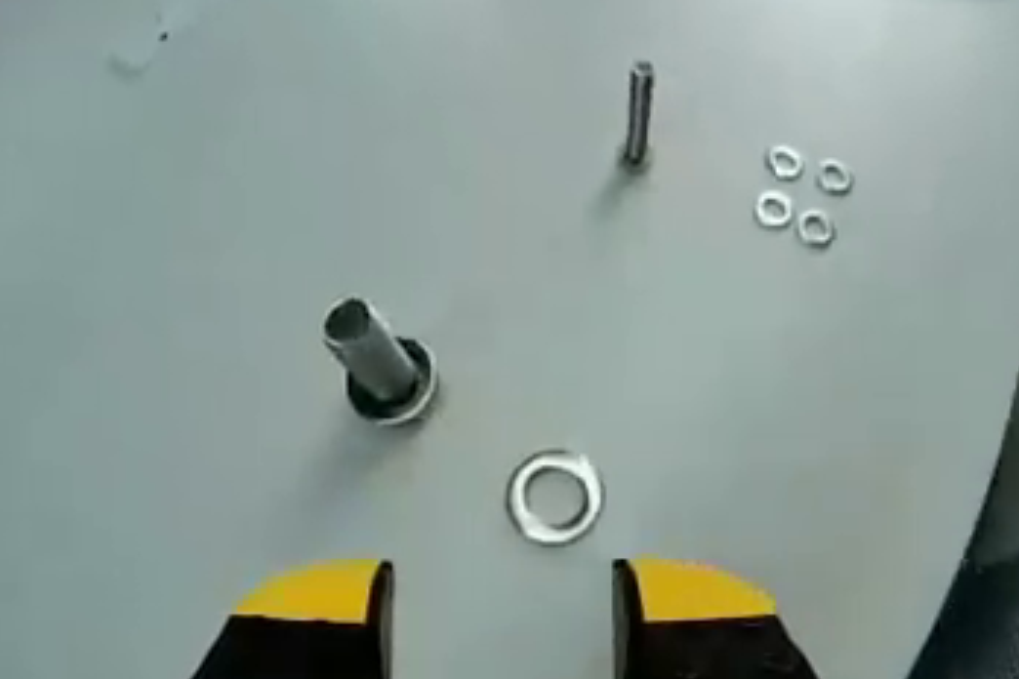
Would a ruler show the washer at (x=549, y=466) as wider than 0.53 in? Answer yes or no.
yes
